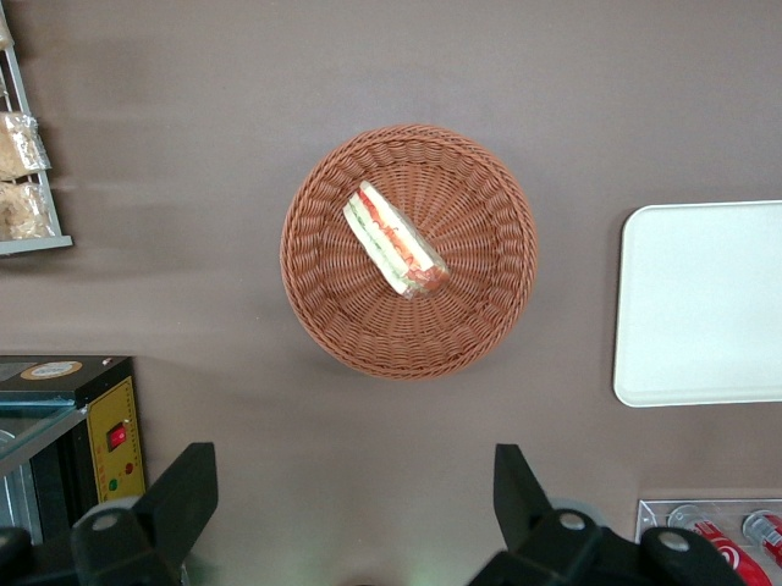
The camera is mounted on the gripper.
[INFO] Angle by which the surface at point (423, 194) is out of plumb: 88 deg
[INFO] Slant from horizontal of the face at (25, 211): 15 deg
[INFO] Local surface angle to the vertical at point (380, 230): 44 deg
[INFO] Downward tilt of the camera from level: 79 deg
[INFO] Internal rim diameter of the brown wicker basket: 27.5 cm
